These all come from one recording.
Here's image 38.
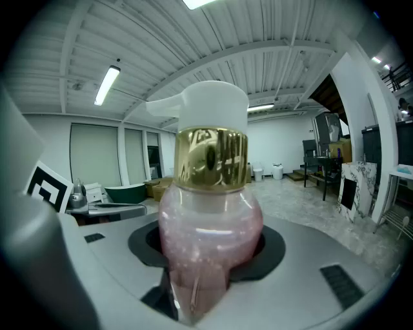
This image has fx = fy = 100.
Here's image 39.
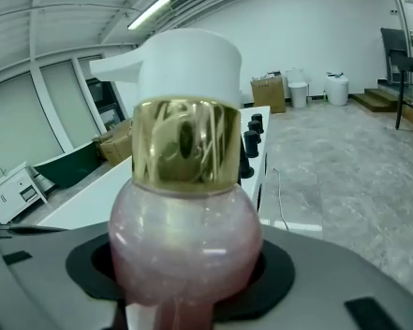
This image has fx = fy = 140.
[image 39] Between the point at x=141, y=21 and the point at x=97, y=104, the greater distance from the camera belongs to the point at x=97, y=104.
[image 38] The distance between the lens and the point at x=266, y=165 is 3.50 m.
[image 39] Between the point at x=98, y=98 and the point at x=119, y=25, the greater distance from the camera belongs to the point at x=98, y=98.
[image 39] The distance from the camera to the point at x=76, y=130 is 2.16 m.
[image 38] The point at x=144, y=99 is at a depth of 1.75 m.
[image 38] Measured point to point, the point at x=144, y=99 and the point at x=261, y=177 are 4.26 m apart.
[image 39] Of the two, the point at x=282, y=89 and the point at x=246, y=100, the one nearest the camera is the point at x=282, y=89.
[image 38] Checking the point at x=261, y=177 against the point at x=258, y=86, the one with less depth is the point at x=258, y=86.
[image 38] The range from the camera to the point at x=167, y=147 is 4.26 m.
